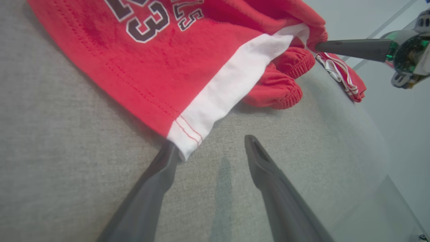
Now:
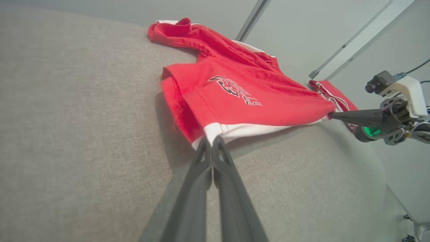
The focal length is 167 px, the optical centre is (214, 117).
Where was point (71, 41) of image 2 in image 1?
out of view
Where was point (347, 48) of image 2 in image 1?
hidden
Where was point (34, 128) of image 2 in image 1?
out of view
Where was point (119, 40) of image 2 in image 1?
out of view
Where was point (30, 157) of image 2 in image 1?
out of view
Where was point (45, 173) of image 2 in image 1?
out of view
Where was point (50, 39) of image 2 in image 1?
out of view
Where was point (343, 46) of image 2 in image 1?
hidden
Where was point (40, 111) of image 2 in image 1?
out of view
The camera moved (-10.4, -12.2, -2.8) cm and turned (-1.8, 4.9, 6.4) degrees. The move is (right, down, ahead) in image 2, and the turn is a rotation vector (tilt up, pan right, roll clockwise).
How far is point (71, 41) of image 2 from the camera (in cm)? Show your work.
Same point in image 1: out of view, so can't triangulate
Estimated depth ~ 17.2 cm
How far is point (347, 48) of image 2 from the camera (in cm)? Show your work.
Same point in image 1: hidden, so can't triangulate
Estimated depth ~ 115.9 cm
